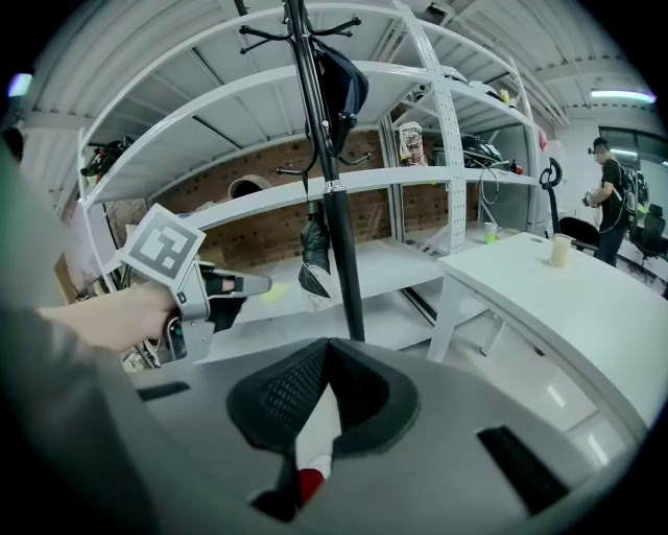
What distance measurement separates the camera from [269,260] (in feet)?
3.945

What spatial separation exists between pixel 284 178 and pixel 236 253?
0.689 m

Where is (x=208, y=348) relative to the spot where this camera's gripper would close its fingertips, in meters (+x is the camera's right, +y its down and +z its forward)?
(-0.137, 0.045, 0.033)

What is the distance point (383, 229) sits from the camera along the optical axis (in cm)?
123.0

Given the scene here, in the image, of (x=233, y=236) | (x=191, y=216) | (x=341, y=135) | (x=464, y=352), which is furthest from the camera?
(x=233, y=236)

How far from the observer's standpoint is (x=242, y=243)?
112.9 cm

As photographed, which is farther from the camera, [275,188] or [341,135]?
[275,188]

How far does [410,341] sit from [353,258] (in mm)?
771

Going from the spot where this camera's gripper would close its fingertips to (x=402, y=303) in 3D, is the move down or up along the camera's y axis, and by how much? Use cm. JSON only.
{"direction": "down", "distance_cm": 24.2}

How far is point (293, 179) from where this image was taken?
102.0 centimetres

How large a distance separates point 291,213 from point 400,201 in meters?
0.814

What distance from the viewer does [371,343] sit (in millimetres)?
842

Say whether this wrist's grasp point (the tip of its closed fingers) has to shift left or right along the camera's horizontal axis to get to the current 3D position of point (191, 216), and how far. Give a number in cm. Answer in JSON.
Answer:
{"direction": "left", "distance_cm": 50.1}

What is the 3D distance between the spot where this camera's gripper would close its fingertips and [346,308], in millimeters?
321

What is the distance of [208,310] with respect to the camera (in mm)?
132

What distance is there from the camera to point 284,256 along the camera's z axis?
3.957ft

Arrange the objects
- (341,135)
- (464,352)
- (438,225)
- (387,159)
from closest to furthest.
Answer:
(341,135), (464,352), (387,159), (438,225)

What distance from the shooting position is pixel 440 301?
46.3 cm

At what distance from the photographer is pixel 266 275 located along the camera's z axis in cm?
94.1

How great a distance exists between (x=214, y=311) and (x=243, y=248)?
112.5 centimetres

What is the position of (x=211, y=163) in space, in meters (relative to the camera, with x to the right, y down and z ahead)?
(-0.847, -0.692, 0.823)

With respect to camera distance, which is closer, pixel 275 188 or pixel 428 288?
pixel 275 188

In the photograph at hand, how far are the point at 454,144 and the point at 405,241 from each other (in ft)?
2.686

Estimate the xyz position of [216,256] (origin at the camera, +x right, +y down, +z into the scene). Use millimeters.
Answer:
(-670, -38, 784)

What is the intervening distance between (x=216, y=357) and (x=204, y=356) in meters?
1.163

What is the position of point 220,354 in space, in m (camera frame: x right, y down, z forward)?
(-0.809, 0.657, 0.897)

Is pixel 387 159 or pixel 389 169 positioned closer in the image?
pixel 389 169
